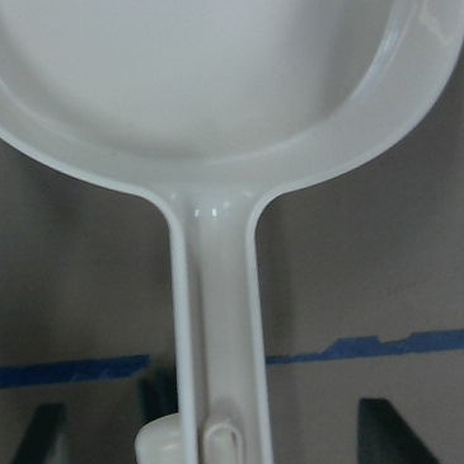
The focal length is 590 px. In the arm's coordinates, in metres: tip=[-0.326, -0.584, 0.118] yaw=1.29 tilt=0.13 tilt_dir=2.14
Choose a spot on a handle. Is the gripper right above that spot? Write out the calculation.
Handle: pixel (219, 327)
Where the gripper would land: (193, 382)
Gap right in the image ≈ 0.011 m
Gap up in the image ≈ 0.018 m
Image right, in the arm's axes = (cos(yaw), sin(yaw)) = (cos(1.29), sin(1.29)) = (0.277, 0.961)
Image up, in the arm's axes = (-sin(yaw), cos(yaw)) = (-0.961, 0.277)
Move = gap right × image right + gap up × image up = 0.011 × (0.277, 0.961) + 0.018 × (-0.961, 0.277) = (-0.014, 0.016) m
New position = tip + move = (-0.326, -0.584) + (-0.014, 0.016) = (-0.340, -0.568) m
Length of the move = √((-0.014)² + 0.016²) = 0.021 m
Lined up (within 0.02 m)? 0.021 ≥ 0.02, so no
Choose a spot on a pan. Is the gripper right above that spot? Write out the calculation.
Pan: pixel (187, 33)
Where the gripper would land: (193, 382)
Gap right in the image ≈ 0.008 m
Gap up in the image ≈ 0.138 m
Image right, in the arm's axes = (cos(yaw), sin(yaw)) = (cos(1.29), sin(1.29)) = (0.277, 0.961)
Image up, in the arm's axes = (-sin(yaw), cos(yaw)) = (-0.961, 0.277)
Move = gap right × image right + gap up × image up = 0.008 × (0.277, 0.961) + 0.138 × (-0.961, 0.277) = (-0.130, 0.046) m
New position = tip + move = (-0.326, -0.584) + (-0.130, 0.046) = (-0.456, -0.538) m
Length of the move = √((-0.130)² + 0.046²) = 0.138 m
Lined up (within 0.02 m)? 0.138 ≥ 0.02, so no
